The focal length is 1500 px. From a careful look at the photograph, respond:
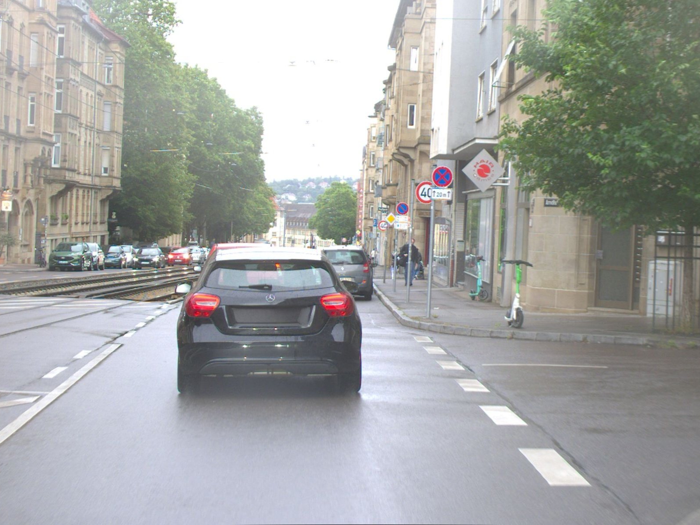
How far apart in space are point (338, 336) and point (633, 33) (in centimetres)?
1135

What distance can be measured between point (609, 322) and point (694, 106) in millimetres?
5953

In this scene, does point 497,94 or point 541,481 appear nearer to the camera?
point 541,481

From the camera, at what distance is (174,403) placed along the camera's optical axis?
13317 mm

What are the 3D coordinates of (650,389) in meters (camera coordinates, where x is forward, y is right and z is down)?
(14.79, 2.97, 1.25)

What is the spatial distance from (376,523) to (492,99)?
3983 centimetres

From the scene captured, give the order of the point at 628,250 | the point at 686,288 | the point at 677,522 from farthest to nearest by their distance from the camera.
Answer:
the point at 628,250
the point at 686,288
the point at 677,522

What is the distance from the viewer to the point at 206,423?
1200 cm

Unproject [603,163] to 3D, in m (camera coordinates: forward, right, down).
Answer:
(24.00, 4.07, -1.58)

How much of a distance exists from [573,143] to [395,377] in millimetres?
8592

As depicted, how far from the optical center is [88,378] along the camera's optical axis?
51.9 ft

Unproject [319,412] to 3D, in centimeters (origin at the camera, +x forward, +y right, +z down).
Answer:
(1298, -26, 129)

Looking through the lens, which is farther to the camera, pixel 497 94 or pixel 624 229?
pixel 497 94

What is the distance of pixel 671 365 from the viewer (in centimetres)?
1808

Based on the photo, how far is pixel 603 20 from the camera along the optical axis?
77.9 feet

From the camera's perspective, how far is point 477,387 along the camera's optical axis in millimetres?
14989

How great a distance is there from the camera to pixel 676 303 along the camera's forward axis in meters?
29.4

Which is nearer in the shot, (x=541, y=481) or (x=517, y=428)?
(x=541, y=481)

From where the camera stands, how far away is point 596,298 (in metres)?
31.4

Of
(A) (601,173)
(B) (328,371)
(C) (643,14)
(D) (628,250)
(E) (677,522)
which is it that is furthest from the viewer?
(D) (628,250)

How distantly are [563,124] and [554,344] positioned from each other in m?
3.88

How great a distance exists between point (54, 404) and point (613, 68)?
11.8m

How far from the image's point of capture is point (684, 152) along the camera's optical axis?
22077 millimetres
